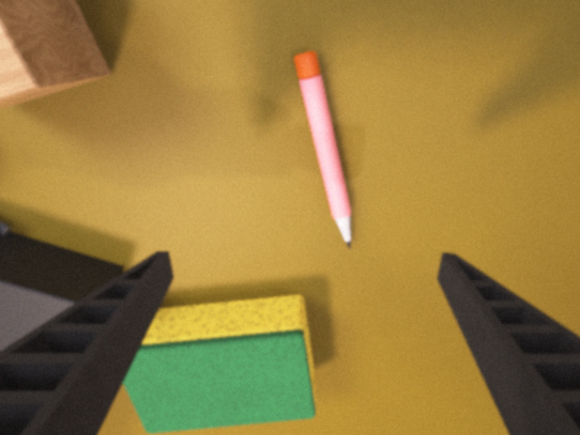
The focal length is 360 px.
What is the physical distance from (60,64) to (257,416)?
8.05 inches

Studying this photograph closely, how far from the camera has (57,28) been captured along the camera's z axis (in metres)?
0.14

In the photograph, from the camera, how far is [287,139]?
0.593 feet

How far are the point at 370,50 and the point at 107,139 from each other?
5.26 inches

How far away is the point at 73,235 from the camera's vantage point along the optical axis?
209 millimetres

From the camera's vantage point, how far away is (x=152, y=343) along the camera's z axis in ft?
0.66

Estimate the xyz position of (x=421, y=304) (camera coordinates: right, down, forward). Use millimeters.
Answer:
(84, 55, 225)

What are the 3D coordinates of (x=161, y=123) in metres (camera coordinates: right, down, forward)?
(-0.062, -0.046, 0.180)

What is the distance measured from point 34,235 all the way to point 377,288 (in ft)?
0.65

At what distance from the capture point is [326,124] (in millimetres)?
167

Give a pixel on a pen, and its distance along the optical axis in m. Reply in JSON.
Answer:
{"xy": [325, 139], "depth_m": 0.170}

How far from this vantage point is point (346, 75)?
166 millimetres

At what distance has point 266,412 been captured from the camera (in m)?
0.22

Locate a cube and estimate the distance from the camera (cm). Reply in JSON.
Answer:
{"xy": [6, 24], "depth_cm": 11.8}

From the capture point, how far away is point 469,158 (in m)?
0.18

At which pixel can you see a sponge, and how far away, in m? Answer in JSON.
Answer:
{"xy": [224, 365], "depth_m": 0.202}
